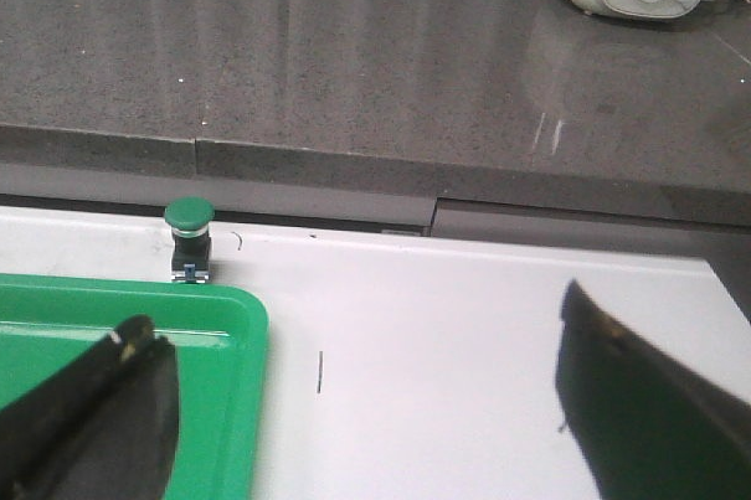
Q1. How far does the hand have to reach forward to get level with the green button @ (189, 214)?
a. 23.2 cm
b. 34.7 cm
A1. b.

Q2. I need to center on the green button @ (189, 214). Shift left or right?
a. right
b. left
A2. b.

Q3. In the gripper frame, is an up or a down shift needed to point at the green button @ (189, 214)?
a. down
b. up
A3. a.

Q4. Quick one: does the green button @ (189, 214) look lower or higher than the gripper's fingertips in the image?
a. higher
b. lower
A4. a.

